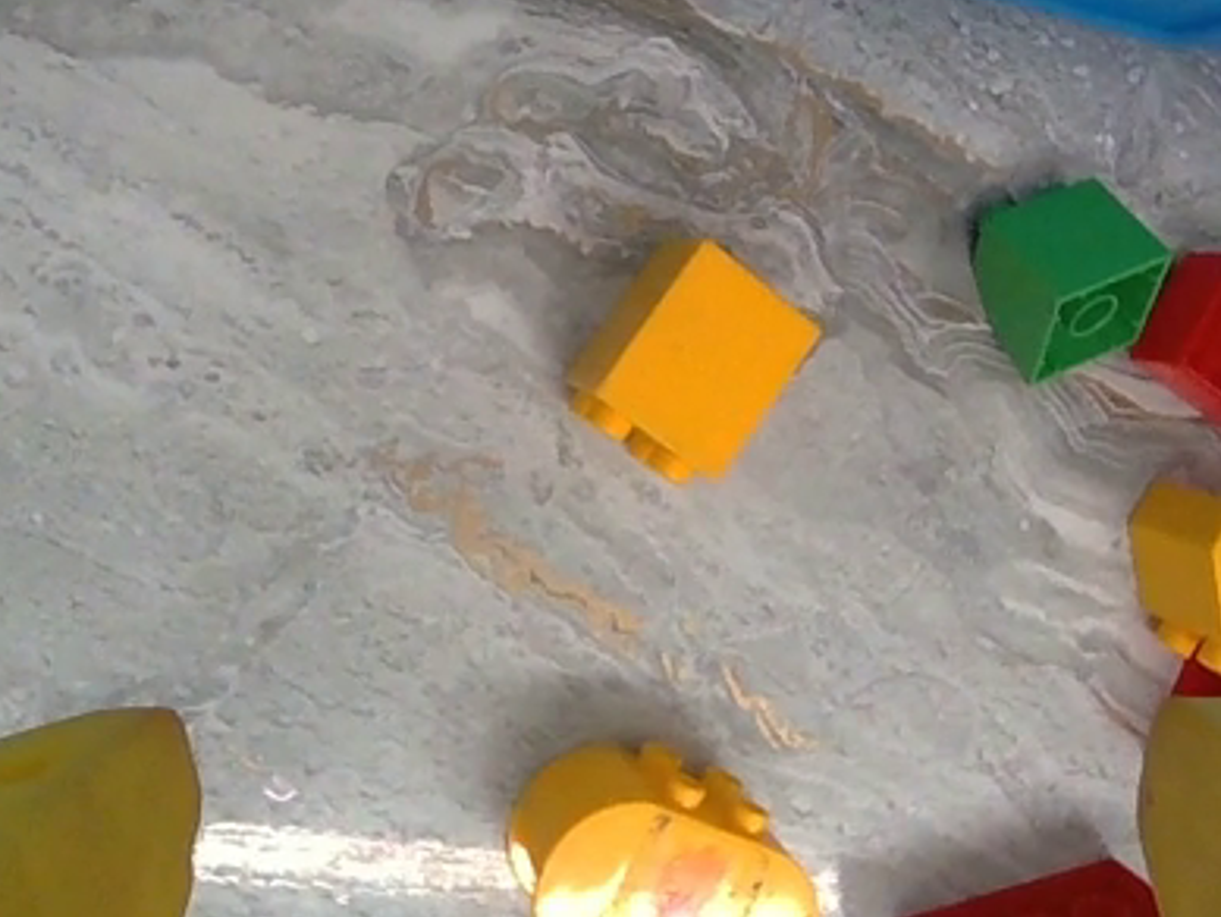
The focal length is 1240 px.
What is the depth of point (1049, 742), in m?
0.307
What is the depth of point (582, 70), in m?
0.270
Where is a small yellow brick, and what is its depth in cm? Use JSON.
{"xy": [698, 347], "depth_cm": 24.6}
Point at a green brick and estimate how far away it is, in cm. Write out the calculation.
Pixel: (1065, 262)
Edge pixels: (988, 308), (1156, 239)
Apparent span = sqrt((1156 - 988)^2 + (308 - 239)^2) = 182 px
Actual span ≈ 4.0 cm
Distance = focal length * actual span / apparent span = 1240 * 4.0 / 182 = 27.3 cm
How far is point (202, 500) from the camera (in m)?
0.252
